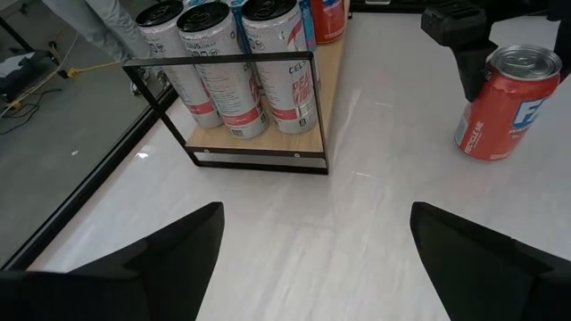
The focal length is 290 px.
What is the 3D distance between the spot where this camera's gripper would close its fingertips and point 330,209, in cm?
24.8

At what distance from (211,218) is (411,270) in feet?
0.878

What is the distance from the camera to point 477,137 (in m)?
0.328

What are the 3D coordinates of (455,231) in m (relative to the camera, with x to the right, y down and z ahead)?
(0.047, 0.019, 0.080)

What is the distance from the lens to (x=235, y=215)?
372 millimetres

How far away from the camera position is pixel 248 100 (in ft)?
1.100

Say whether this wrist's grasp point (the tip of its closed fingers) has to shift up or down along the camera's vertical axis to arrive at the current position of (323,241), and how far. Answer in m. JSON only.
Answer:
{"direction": "down", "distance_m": 0.070}

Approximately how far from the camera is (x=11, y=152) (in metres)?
2.109

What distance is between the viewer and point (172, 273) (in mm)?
70

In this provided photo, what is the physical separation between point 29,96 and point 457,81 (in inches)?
132.92

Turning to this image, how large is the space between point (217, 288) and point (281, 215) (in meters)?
0.110

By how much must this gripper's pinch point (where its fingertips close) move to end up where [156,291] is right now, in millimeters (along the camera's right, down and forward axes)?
(-39, 9, -46)

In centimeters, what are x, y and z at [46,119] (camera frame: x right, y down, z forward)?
(-192.8, -34.9, 228.5)

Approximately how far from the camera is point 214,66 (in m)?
0.291

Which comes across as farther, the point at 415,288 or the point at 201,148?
the point at 201,148

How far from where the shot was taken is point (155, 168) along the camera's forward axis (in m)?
0.449

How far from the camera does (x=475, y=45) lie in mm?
262

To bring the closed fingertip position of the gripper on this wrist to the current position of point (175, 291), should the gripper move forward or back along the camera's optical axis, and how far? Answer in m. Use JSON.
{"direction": "back", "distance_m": 0.038}

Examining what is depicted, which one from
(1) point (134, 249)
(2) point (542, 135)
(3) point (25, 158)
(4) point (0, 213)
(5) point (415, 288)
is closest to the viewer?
(1) point (134, 249)

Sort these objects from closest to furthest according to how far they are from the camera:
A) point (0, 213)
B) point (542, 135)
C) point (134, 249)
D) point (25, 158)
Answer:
point (134, 249) → point (542, 135) → point (0, 213) → point (25, 158)

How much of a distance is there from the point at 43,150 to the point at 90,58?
3.917 feet

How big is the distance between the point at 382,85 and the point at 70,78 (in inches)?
123.23

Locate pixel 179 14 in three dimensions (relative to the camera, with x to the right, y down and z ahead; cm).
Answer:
(-11.2, -15.5, 29.8)

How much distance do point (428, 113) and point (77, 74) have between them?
318.4 cm

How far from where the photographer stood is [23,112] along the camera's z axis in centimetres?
241.8

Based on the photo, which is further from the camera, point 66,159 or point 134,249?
point 66,159

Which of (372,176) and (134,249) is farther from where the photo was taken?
(372,176)
